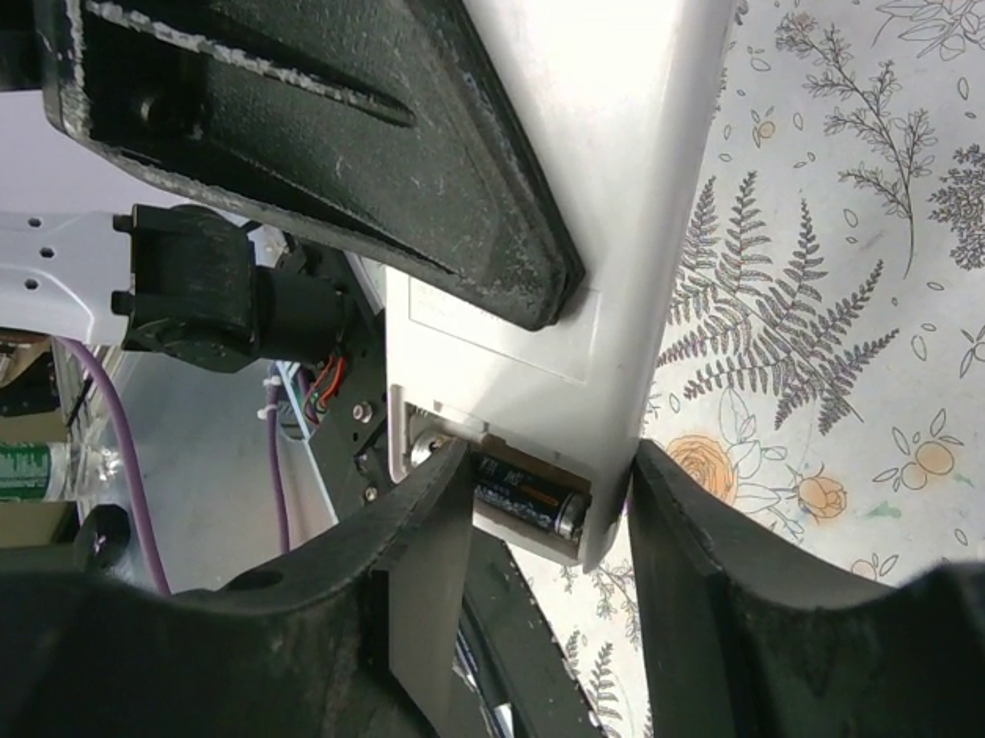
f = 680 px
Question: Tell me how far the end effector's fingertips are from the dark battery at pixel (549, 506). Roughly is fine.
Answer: approx. 2 cm

